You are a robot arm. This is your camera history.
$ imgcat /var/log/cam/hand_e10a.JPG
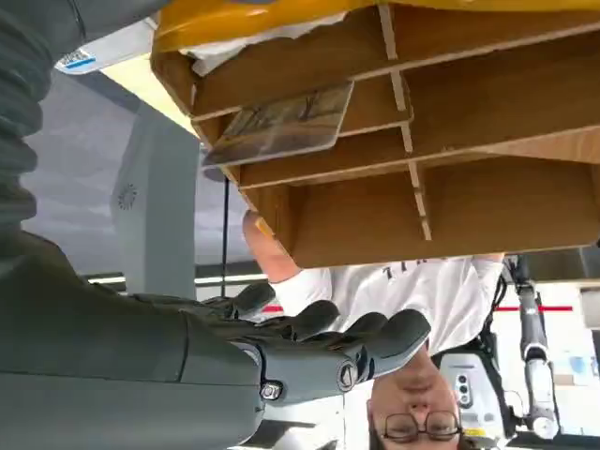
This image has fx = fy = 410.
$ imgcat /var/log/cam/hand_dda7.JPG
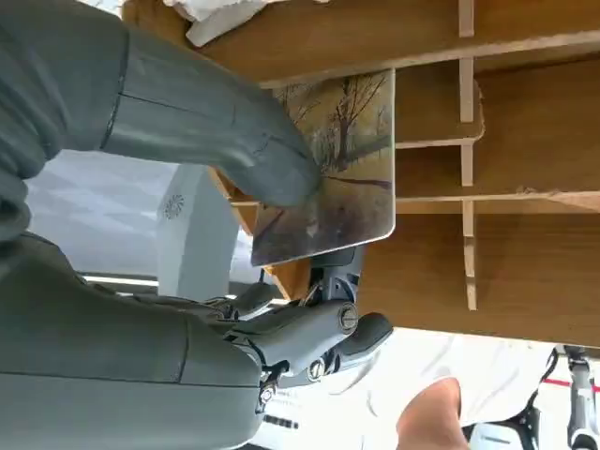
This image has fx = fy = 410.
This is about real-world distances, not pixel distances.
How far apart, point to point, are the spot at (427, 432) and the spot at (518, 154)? ~0.694 m.
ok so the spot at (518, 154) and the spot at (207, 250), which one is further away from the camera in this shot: The spot at (207, 250).
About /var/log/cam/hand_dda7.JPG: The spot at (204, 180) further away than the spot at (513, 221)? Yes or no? Yes.
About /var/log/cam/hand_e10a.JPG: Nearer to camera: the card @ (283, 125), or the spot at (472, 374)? The card @ (283, 125).
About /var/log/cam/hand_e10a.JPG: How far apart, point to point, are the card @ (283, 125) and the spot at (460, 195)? ~0.153 m.
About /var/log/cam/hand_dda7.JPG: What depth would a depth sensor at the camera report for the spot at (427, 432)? ~0.706 m.
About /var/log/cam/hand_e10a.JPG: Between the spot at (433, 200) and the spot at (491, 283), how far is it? ~0.745 m.
